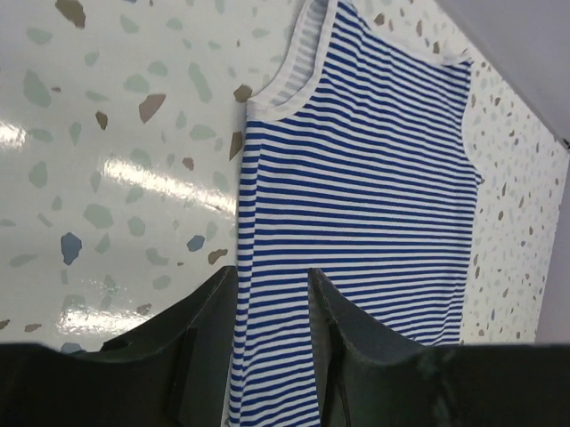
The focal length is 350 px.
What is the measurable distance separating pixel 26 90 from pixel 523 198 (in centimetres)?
72.7

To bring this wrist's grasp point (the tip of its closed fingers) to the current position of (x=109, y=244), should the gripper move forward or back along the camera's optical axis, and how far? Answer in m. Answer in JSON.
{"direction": "forward", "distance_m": 0.102}

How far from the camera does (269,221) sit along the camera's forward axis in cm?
32.5

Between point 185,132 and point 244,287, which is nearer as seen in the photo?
point 185,132

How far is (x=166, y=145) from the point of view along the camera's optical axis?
0.880ft

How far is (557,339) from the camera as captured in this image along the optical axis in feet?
2.368

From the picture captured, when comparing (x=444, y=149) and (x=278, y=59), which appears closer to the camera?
(x=278, y=59)

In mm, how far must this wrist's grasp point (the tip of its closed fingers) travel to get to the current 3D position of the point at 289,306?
207

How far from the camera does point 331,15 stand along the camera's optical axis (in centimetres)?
35.0

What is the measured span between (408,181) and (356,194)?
3.66 inches

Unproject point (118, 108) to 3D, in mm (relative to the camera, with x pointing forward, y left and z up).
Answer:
(247, 123, 78)

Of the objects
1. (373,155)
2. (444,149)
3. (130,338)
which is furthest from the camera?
(444,149)

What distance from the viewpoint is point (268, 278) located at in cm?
32.9

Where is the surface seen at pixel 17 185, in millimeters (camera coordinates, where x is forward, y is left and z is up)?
(218, 173, 20)

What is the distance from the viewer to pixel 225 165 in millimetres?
298

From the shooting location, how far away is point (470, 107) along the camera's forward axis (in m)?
0.511

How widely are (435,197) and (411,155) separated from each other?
0.076 meters

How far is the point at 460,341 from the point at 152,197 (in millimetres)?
507

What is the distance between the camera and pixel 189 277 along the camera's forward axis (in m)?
0.286

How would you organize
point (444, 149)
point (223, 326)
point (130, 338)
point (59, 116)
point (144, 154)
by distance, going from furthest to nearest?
point (444, 149), point (144, 154), point (59, 116), point (223, 326), point (130, 338)

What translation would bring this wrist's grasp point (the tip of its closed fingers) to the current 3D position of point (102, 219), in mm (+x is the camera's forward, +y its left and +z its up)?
(98, 126, 22)

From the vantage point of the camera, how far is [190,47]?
10.75 inches

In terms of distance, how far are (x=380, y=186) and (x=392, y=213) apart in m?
0.040

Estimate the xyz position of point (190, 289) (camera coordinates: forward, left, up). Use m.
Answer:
(0.287, 0.083, -0.061)

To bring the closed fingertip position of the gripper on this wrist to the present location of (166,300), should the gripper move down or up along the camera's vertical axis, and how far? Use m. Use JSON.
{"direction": "down", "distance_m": 0.043}

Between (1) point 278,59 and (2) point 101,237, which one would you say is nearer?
(2) point 101,237

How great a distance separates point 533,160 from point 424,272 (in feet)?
1.234
